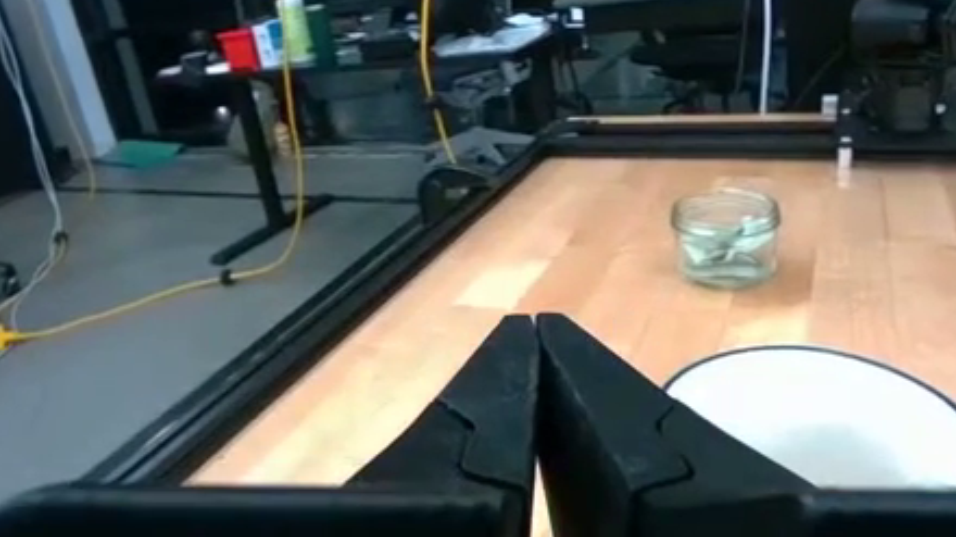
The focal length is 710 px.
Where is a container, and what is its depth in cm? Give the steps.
Pixel: (728, 218)
Endpoints: (676, 239), (776, 239)
Size in the image = 776 - 676 = 100 px
Physical size ≈ 6.6 cm
Depth = focal length × physical size / size in the image = 710 × 6.6 / 100 = 46.9 cm
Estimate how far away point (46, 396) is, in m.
2.198
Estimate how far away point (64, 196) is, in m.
4.395
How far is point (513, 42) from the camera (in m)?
2.252
